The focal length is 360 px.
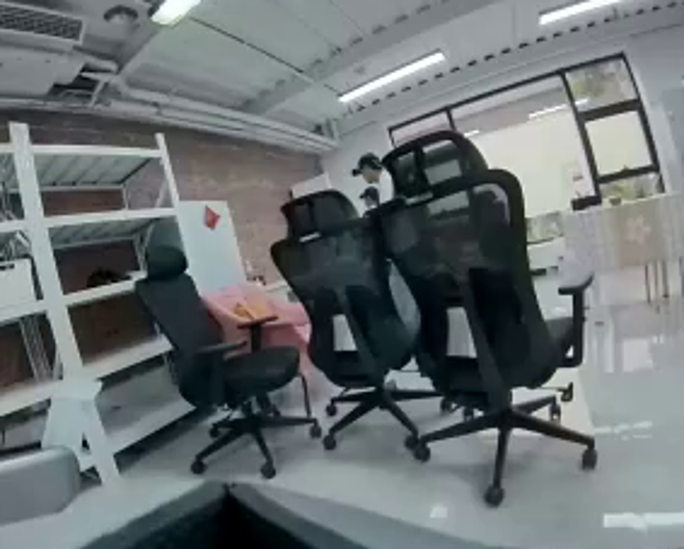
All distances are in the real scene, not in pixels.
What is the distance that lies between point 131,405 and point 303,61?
145.99 inches

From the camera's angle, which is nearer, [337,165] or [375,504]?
[375,504]

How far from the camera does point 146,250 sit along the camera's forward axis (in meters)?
2.528

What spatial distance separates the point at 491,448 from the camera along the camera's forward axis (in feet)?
4.722

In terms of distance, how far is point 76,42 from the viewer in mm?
1672

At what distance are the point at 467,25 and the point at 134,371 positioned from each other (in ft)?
15.558

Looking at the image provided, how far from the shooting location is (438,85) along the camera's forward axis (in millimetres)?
5004

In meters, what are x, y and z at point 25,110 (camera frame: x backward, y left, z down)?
(-1.917, 2.222, -1.312)

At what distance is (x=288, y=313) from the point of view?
2537 millimetres

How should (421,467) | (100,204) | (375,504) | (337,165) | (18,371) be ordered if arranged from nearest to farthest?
(375,504) → (421,467) → (18,371) → (100,204) → (337,165)

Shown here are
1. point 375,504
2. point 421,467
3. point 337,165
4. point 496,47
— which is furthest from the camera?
point 337,165

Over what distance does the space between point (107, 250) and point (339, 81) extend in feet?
11.200

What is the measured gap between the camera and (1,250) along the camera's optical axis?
1.589m

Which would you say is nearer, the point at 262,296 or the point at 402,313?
the point at 402,313

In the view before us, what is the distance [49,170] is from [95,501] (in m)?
1.985

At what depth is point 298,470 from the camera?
59.04 inches

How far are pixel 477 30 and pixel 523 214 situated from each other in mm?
3995

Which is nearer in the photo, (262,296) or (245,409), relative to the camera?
(245,409)

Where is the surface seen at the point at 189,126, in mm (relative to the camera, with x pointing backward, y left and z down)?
(-3318, 1447, -1521)

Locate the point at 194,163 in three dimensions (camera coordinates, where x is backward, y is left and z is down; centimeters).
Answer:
(-343.4, 144.3, -116.7)

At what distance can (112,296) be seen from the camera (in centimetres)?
232.4

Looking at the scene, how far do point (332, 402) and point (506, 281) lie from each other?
1303 mm

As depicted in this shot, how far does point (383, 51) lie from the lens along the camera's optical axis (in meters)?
3.536
